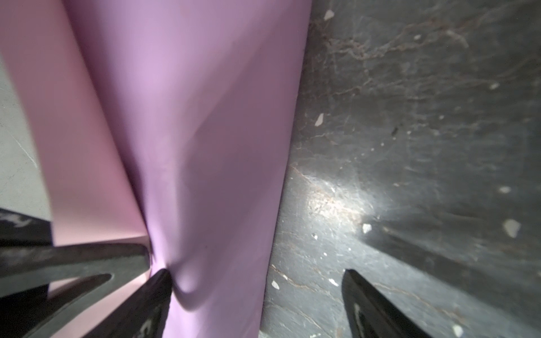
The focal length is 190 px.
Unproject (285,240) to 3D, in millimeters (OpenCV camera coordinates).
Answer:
(20, 50, 143)

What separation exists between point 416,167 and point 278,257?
110 millimetres

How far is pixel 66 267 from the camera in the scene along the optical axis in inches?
2.89

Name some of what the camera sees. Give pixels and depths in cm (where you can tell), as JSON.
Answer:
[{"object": "table", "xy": [409, 146], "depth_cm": 8.5}, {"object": "paper", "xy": [205, 117]}]

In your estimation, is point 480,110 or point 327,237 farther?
point 327,237

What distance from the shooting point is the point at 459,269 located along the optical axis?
8.6 cm

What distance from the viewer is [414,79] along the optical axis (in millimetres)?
78

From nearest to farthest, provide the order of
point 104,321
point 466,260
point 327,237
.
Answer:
1. point 104,321
2. point 466,260
3. point 327,237

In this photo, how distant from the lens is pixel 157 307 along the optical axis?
7.9cm

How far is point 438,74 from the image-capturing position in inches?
2.89

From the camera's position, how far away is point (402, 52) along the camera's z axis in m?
0.078

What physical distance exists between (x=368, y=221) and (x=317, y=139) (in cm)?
5.1

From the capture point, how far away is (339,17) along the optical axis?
8.7 centimetres

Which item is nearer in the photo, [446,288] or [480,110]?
[480,110]

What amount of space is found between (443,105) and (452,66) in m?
0.013

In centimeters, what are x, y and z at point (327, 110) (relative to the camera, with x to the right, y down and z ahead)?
(3.6, -2.9, 10.0)

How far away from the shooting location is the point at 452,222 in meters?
0.083

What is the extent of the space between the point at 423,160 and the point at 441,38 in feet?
0.145
